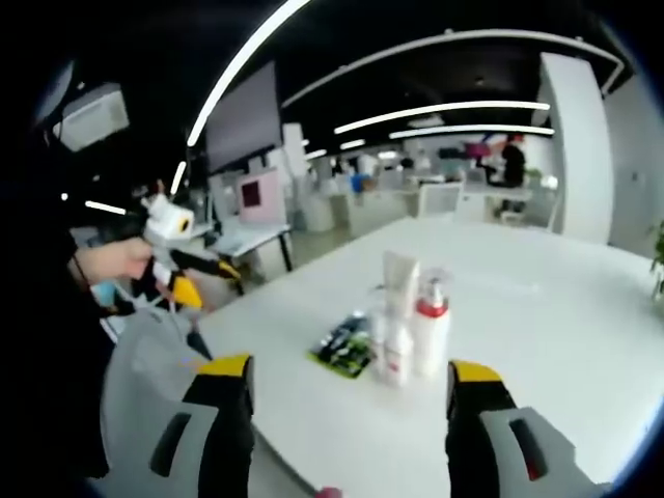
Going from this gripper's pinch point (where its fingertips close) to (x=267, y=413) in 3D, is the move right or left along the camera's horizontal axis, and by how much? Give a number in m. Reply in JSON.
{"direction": "left", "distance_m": 0.128}

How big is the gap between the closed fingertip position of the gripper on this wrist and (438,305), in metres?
0.157

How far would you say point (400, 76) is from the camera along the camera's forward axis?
2.568 m

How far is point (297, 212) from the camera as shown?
12.938ft

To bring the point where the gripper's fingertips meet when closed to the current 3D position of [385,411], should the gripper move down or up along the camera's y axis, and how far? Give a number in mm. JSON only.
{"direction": "down", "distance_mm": 152}

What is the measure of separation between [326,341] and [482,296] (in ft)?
1.208

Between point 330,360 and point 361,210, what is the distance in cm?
274.5

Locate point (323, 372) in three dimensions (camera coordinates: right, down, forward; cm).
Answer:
(-3.6, 18.9, 33.1)

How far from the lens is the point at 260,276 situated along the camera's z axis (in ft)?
6.692

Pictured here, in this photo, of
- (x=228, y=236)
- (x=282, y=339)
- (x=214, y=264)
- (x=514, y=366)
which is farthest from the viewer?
(x=228, y=236)

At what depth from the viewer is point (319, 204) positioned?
143.96 inches

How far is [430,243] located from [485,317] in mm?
476

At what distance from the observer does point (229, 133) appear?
70.2 cm

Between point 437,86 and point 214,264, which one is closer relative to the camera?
point 214,264

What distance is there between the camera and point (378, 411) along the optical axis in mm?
247

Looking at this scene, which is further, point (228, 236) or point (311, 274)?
point (228, 236)

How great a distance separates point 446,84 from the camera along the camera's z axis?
8.494 ft

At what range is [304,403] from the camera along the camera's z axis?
10.81 inches

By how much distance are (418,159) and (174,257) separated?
4.732m

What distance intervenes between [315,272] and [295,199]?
11.692 ft

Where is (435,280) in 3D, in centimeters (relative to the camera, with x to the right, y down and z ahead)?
(10.7, 2.5, 24.6)

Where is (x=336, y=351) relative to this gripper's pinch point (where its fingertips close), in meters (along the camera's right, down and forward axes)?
(-0.026, 0.110, 0.245)

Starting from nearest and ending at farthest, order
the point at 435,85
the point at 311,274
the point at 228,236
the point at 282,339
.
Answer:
the point at 282,339 → the point at 311,274 → the point at 228,236 → the point at 435,85

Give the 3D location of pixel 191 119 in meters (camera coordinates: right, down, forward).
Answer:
(-2.461, -2.243, 2.330)

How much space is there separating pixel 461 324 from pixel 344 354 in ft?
0.757

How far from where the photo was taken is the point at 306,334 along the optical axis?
0.432m
